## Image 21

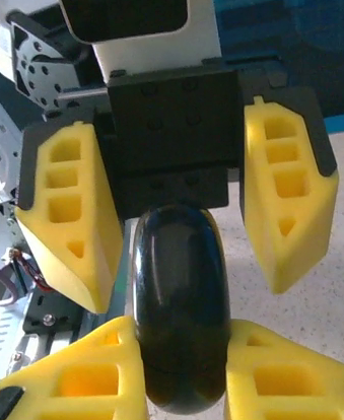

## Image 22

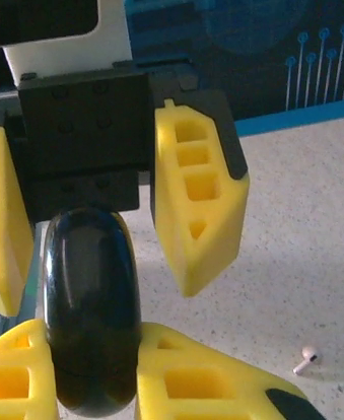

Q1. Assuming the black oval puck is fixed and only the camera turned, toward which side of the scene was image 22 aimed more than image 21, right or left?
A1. right

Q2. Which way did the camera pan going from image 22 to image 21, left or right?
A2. left

